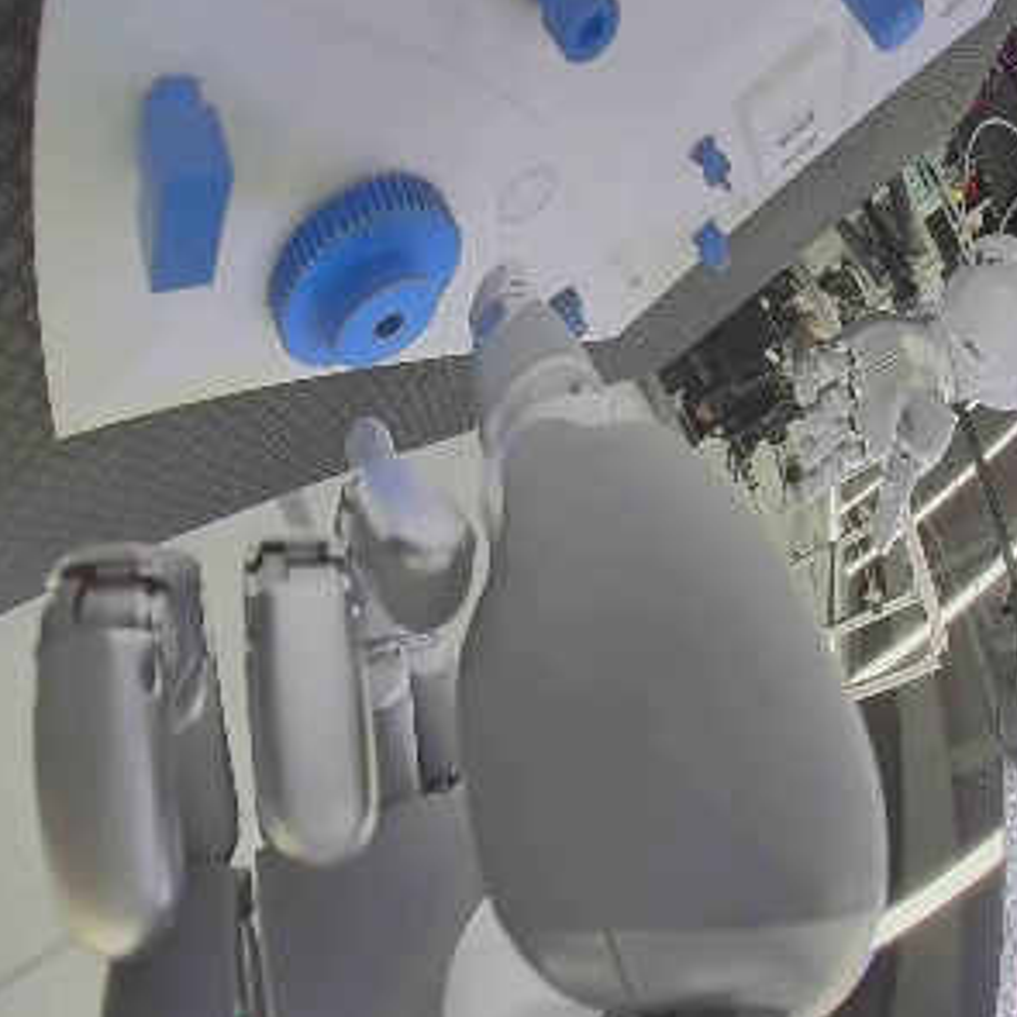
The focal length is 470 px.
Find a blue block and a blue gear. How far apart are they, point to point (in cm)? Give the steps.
Blue block: pixel (184, 153), depth ≈ 5.4 cm
Blue gear: pixel (374, 263), depth ≈ 11.8 cm
Offset in the image plane ≈ 1.8 cm
Depth offset = 11.8 - 5.4 = 6.4 cm
Distance = √(offset in the image plane² + depth offset²) = √(1.8² + 6.4²) = 6.6 cm
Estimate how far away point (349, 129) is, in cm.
9.3
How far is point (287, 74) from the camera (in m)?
0.072
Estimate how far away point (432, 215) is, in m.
0.120
